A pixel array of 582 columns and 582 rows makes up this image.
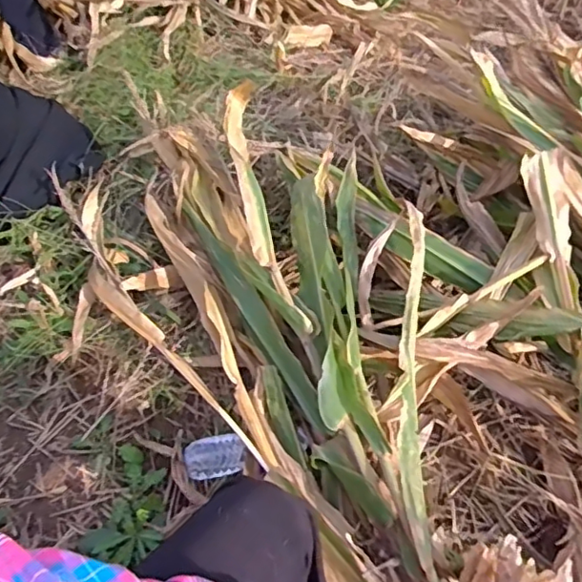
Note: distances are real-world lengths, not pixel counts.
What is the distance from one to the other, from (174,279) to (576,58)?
0.942 m

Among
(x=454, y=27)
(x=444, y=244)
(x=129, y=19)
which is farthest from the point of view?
(x=129, y=19)

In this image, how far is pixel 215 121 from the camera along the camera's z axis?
1125 mm

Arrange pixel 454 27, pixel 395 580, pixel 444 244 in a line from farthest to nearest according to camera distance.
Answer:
pixel 454 27 → pixel 444 244 → pixel 395 580

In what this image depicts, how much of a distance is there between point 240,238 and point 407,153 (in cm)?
56.5

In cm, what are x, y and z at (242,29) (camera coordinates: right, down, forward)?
(-14.7, -79.6, 174.8)

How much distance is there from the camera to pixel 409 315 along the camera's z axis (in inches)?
36.40

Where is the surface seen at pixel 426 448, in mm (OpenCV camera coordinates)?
(222, 261, 977)

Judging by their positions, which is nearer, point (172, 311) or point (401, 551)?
point (401, 551)

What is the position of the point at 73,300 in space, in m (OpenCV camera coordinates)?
(-0.433, 0.018, 1.140)

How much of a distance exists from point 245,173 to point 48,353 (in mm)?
494

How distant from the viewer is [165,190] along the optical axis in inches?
44.95

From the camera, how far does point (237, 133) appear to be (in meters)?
1.140

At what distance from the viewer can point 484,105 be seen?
1129mm

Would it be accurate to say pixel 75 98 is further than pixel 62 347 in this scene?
Yes

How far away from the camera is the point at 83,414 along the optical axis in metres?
1.028

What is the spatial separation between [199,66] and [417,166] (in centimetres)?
70.8

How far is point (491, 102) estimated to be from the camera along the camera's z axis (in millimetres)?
1099

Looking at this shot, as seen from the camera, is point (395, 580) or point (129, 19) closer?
point (395, 580)

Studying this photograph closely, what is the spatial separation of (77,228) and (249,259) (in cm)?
40.9

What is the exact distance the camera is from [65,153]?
1.290 metres

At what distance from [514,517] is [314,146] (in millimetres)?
853

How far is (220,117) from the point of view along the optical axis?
1.125m
